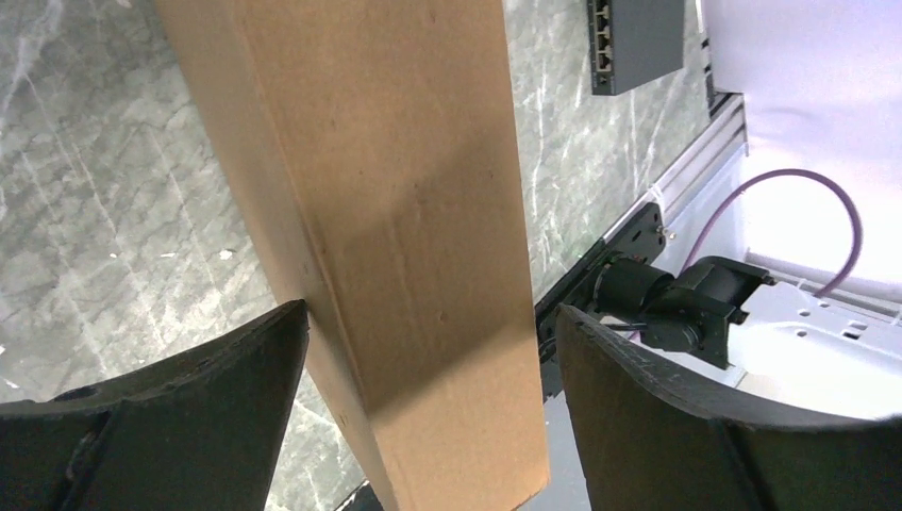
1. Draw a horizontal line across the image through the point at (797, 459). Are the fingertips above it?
yes
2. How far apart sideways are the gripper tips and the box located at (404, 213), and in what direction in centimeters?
0.6 cm to the left
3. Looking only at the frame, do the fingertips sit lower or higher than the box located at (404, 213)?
lower
